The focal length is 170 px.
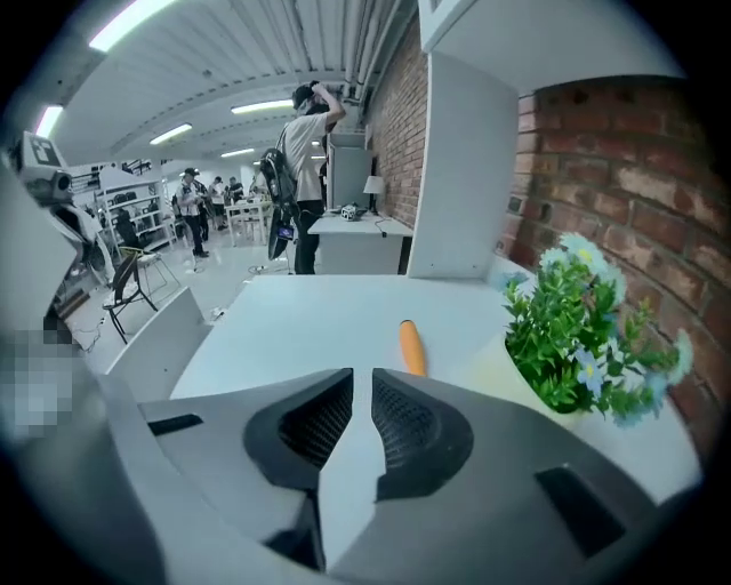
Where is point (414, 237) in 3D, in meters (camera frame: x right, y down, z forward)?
(0.114, -0.108, 0.353)

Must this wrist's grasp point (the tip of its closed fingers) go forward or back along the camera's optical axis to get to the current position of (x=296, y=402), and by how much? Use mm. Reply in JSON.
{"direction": "back", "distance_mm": 45}

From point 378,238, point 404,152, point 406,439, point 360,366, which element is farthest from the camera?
point 404,152

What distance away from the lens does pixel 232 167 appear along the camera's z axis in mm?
3060

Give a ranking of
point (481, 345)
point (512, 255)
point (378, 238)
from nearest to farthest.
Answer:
point (481, 345) < point (512, 255) < point (378, 238)

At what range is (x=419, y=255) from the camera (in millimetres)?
368

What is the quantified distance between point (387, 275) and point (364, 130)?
3073 millimetres

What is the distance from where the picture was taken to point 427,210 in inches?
12.56

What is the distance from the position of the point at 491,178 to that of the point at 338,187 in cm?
216.3

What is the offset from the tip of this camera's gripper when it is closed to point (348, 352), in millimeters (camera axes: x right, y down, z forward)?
(-8, 29, 100)

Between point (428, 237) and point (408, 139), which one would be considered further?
point (408, 139)

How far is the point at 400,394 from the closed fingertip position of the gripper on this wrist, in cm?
4.0

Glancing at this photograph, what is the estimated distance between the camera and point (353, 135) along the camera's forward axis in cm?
220.9

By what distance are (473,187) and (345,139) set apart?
116.66 inches

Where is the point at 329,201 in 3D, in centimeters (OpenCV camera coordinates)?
(-44.1, -119.2, 223.0)

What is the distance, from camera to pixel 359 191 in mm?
2137

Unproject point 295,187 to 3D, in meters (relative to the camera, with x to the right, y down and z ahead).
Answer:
(-0.454, -0.685, 1.049)

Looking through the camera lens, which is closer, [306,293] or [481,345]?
[481,345]

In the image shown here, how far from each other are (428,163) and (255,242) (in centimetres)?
365.0

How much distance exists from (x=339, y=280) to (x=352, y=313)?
0.378ft

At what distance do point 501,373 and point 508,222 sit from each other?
1.539 ft

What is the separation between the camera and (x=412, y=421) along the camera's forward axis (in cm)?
6.8

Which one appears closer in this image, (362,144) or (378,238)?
(378,238)

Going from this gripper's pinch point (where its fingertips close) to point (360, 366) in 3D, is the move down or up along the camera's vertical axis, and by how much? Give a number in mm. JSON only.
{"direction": "down", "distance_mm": 39}

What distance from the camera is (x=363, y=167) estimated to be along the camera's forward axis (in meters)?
1.993

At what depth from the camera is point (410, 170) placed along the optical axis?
3.335 ft

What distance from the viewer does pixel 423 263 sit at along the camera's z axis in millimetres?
378
